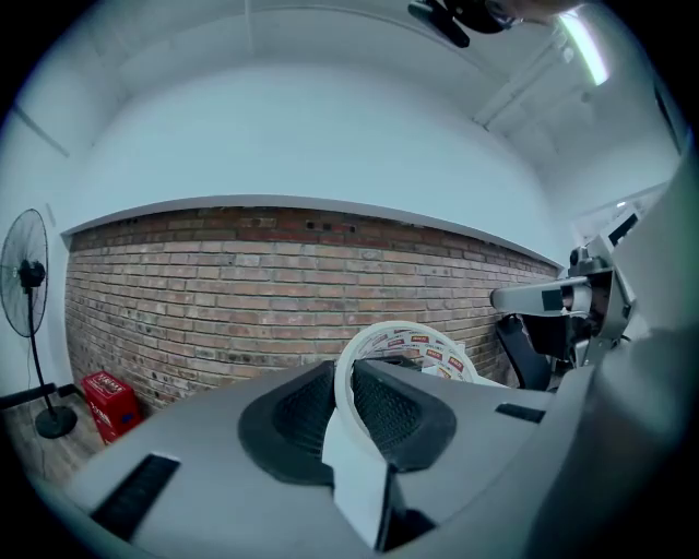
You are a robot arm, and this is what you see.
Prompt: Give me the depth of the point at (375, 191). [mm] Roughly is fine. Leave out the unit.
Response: 659

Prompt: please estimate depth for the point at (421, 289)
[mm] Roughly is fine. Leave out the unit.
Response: 816

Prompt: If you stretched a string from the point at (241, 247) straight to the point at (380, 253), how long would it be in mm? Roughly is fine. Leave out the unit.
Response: 643

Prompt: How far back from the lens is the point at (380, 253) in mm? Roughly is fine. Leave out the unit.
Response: 787

